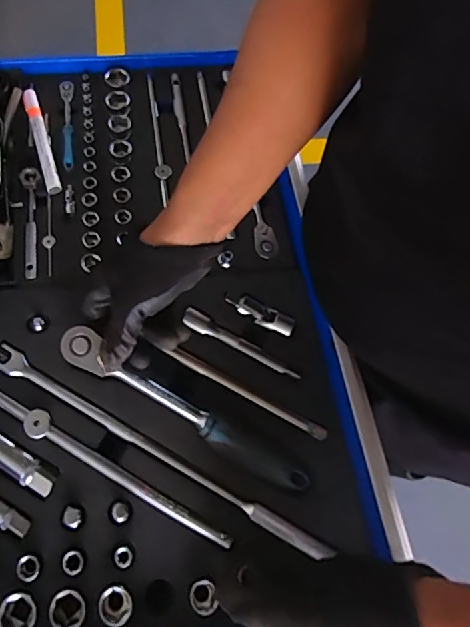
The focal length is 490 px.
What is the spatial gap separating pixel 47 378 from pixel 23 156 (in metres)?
0.25

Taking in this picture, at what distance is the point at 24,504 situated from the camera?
0.40m

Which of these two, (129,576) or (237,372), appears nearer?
(129,576)

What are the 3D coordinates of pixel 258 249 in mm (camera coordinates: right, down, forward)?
(20, -69, 519)

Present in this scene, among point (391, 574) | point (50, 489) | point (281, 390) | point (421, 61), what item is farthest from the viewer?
point (281, 390)

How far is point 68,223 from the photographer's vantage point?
1.590 ft

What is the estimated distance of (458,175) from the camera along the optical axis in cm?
24.7

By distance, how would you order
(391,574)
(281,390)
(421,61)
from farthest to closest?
(281,390)
(391,574)
(421,61)

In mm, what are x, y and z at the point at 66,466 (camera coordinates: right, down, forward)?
(-145, 127, 414)

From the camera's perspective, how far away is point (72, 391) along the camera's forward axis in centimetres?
43.6

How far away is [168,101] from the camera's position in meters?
0.57

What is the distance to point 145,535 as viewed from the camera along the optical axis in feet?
1.34

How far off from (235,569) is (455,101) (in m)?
0.35

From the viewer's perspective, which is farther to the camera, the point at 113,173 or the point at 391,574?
the point at 113,173

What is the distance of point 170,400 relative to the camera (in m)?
0.43

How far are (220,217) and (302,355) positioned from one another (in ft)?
0.55

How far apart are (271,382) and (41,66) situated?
45.3 cm

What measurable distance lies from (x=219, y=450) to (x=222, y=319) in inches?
4.65

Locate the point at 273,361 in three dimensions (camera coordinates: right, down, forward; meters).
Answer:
(0.030, 0.042, 0.483)

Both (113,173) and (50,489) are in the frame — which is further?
(113,173)

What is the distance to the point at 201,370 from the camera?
470 millimetres

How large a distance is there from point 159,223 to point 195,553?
0.857ft

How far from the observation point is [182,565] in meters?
0.41
